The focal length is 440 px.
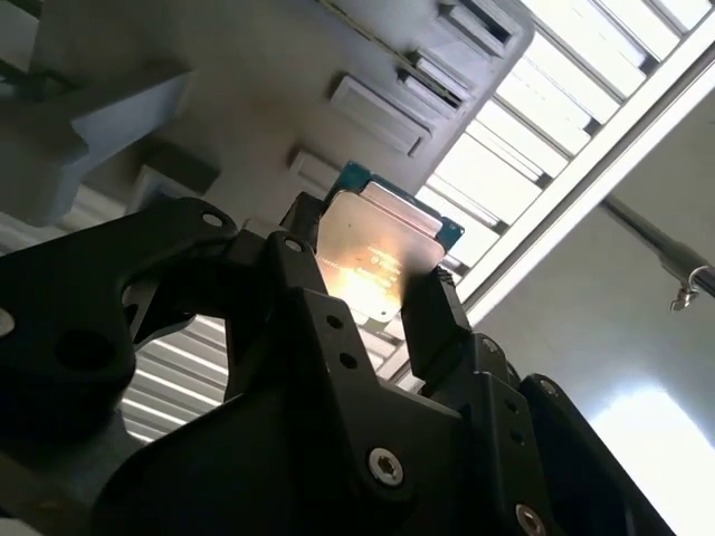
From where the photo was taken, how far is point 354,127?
0.826 ft

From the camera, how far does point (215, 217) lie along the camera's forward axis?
109 millimetres

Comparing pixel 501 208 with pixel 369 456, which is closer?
pixel 369 456

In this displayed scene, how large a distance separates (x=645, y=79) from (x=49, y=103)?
0.944 feet

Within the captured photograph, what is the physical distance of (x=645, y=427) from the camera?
1.70m

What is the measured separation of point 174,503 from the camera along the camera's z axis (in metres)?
0.05

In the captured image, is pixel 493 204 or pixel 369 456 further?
pixel 493 204

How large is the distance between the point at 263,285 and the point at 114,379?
0.143ft

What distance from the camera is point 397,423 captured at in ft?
0.23

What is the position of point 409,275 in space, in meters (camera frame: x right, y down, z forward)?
(0.017, 0.003, 0.144)

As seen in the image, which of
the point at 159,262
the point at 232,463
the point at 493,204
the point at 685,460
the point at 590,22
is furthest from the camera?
the point at 685,460

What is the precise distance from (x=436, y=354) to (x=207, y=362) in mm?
275

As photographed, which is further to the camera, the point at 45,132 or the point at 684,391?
the point at 684,391

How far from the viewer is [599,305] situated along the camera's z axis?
1382mm

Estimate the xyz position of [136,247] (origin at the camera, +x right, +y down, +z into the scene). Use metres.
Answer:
(-0.042, -0.004, 0.085)

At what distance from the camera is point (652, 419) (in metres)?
1.67

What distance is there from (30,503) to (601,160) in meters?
0.31

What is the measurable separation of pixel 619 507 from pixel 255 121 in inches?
9.28

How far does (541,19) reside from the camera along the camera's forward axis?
0.23 m

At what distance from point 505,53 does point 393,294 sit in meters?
0.14

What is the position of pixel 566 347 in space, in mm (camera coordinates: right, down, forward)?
(706, 271, 1475)

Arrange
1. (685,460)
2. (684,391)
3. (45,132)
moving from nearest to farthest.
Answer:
(45,132), (684,391), (685,460)

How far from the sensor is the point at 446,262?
31.1 centimetres
